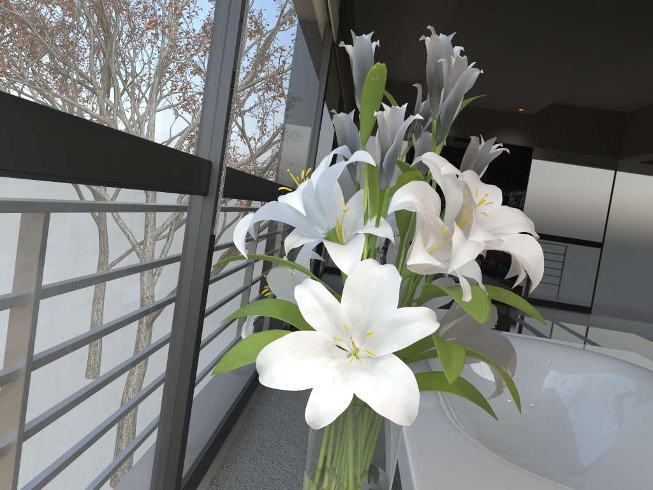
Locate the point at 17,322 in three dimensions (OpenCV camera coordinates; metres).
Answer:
(-1.80, 0.48, 3.29)

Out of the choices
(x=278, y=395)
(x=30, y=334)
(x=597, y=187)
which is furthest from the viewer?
(x=597, y=187)

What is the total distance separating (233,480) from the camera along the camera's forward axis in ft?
6.58

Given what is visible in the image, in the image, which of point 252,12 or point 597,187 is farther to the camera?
point 252,12

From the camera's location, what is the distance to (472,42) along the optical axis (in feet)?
13.2

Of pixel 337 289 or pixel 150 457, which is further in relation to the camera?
pixel 337 289

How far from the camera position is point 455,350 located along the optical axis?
719 millimetres

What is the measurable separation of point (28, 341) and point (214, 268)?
4310 mm

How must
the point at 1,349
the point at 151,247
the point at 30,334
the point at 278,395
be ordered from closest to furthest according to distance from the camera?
the point at 1,349 < the point at 278,395 < the point at 30,334 < the point at 151,247

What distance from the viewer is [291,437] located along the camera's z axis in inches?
96.4

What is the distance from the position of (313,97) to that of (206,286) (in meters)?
4.33

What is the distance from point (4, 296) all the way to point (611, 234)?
4.04 m

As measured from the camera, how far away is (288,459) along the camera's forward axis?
224cm

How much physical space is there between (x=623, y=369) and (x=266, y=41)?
7.90 meters

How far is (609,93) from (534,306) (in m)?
1.59

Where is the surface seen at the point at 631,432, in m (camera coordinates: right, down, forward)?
(1.27, 0.80, 2.35)

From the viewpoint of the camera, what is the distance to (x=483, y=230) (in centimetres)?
72

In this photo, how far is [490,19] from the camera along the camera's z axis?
13.1 ft

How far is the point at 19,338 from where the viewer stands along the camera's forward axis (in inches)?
127

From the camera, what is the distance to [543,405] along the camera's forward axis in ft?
8.80

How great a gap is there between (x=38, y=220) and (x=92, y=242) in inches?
76.2

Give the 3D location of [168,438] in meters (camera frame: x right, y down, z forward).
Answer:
(-0.71, 0.89, 2.53)

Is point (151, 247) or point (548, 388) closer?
point (548, 388)
